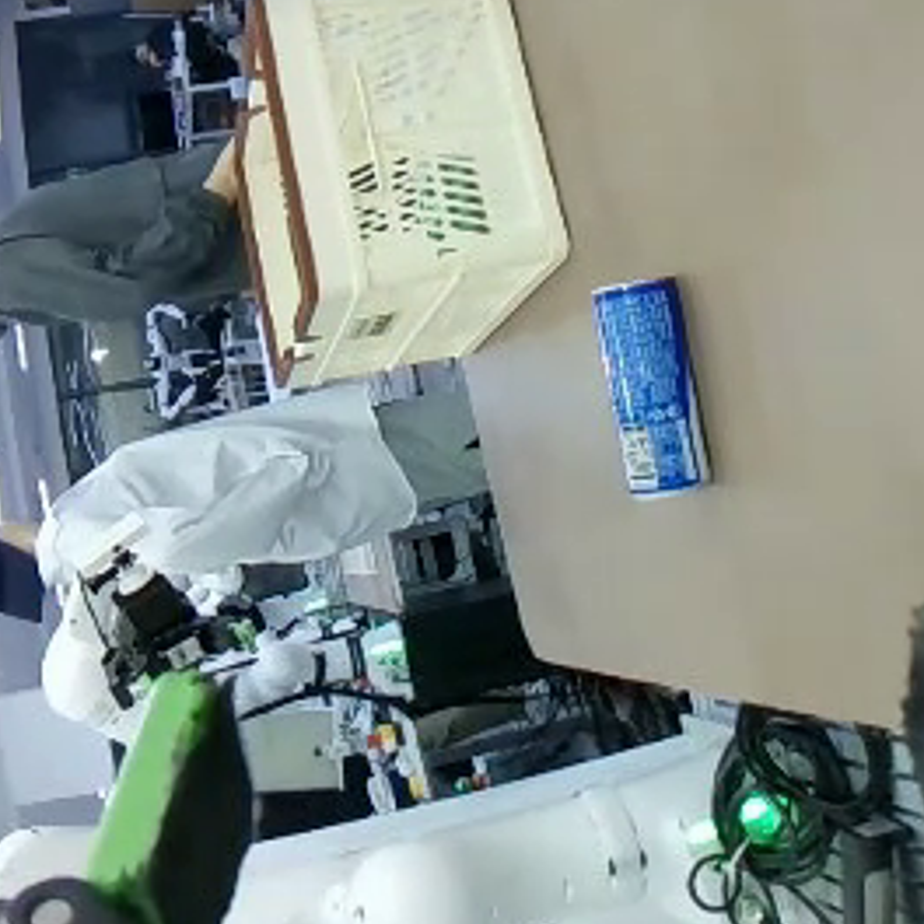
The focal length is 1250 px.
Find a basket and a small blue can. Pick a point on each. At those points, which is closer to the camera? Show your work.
Basket: at (404, 162), depth ≈ 92.4 cm
Small blue can: at (649, 386), depth ≈ 77.6 cm
Depths: 77.6 < 92.4
Answer: small blue can
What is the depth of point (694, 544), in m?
0.821
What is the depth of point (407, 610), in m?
3.050
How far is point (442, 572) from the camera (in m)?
3.451
